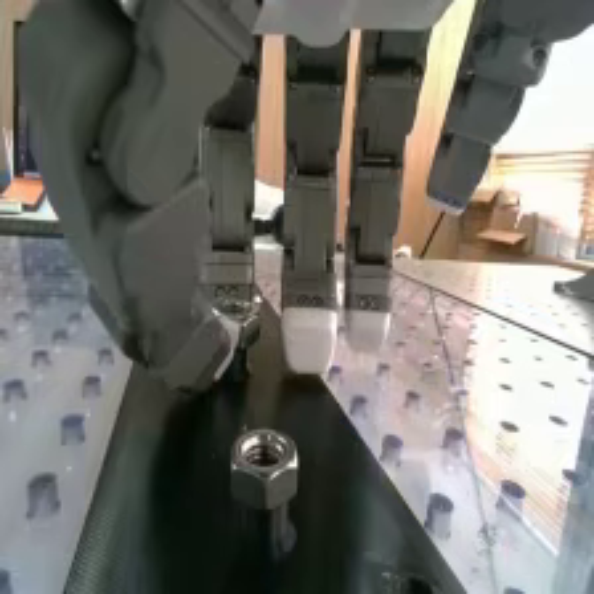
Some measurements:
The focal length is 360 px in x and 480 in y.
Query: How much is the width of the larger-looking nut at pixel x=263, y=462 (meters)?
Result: 0.012 meters
